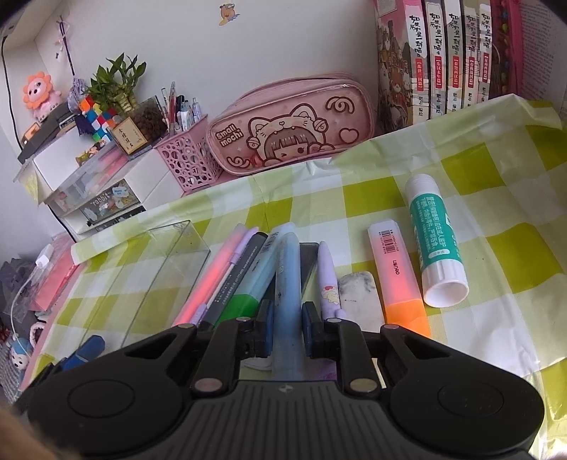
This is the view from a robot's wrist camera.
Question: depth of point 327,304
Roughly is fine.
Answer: 0.16 m

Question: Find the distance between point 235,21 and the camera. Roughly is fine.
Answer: 0.27 m

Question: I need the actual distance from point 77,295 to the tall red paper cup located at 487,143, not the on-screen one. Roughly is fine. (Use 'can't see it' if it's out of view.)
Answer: can't see it

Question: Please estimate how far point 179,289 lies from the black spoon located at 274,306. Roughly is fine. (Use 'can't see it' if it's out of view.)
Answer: can't see it

